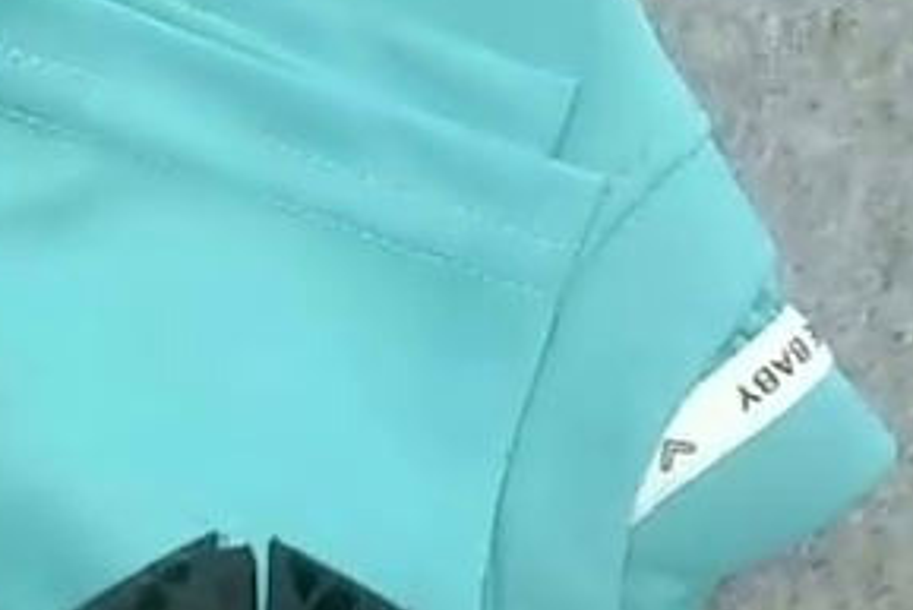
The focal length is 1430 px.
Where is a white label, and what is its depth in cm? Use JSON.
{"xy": [734, 409], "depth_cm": 19.2}
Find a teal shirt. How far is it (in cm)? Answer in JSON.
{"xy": [137, 124], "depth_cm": 18.3}
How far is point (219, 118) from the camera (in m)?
0.185
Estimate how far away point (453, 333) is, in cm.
19.5
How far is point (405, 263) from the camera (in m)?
0.193
